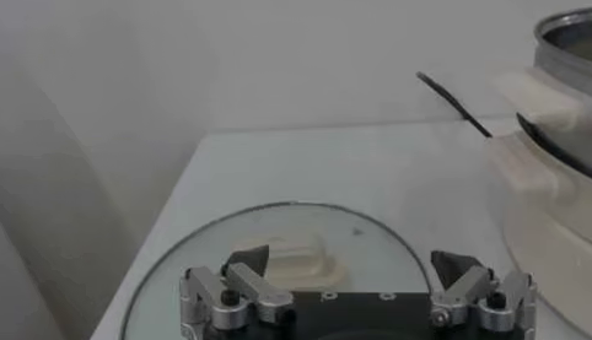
the point at (145, 205) distance from lens: 31.0 in
depth reading for the point at (459, 222): 18.0 in
farther from camera (the point at (488, 221) vs the point at (570, 30)): the point at (488, 221)
camera depth of the point at (354, 165): 22.7 in
distance from the point at (354, 165) to the point at (459, 222): 6.9 in
